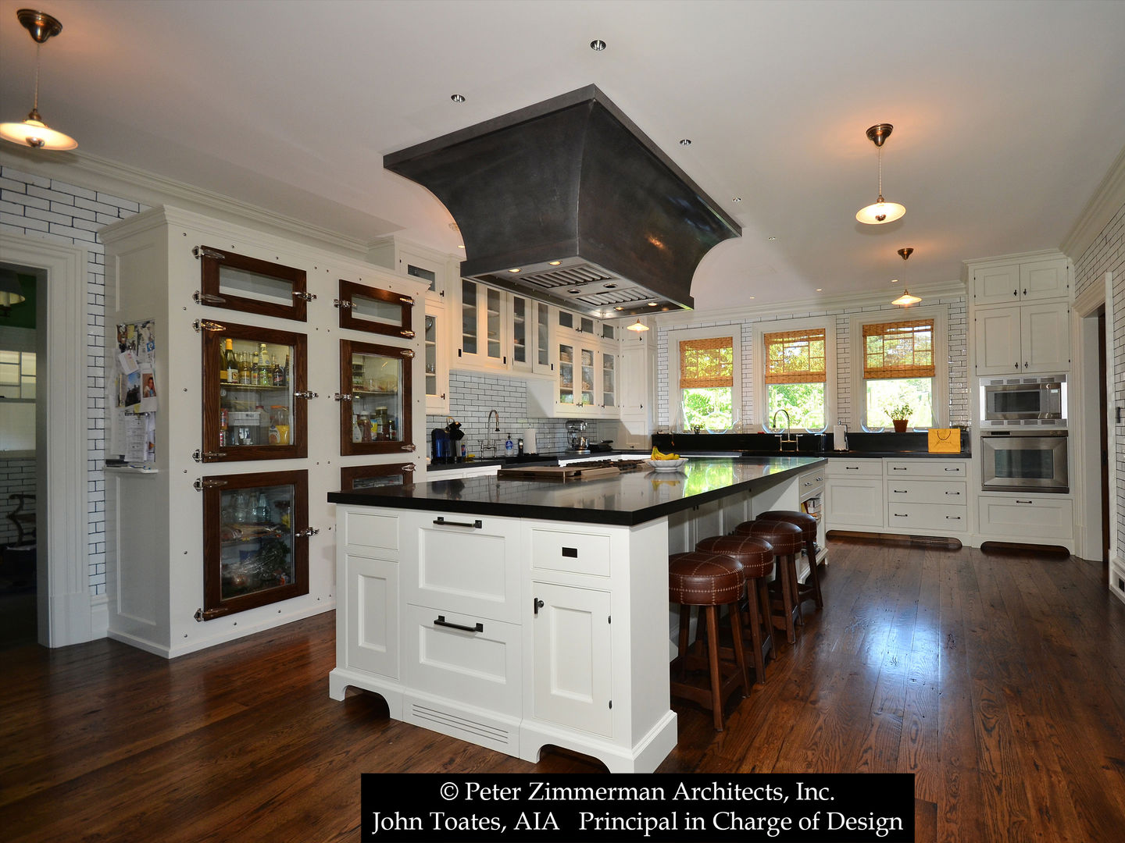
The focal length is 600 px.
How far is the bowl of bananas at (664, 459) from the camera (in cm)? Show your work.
Edges: (649, 457), (684, 468)
Physical size ~ 23.5 cm
Size in the image = sqrt((684 - 649)**2 + (468 - 457)**2) = 37 px
Depth = focal length * physical size / size in the image = 600 * 23.5 / 37 = 381.1 cm
